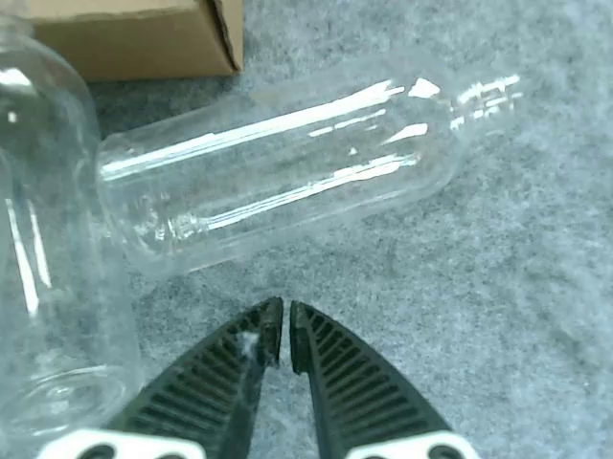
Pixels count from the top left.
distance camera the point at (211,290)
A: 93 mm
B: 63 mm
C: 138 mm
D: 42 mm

C: 138 mm

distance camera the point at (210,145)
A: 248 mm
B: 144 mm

B: 144 mm

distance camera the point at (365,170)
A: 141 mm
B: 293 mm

A: 141 mm

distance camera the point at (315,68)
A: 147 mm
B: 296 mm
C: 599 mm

A: 147 mm

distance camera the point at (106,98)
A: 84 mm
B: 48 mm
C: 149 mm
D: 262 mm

C: 149 mm

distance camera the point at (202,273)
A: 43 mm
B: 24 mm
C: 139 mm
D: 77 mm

C: 139 mm

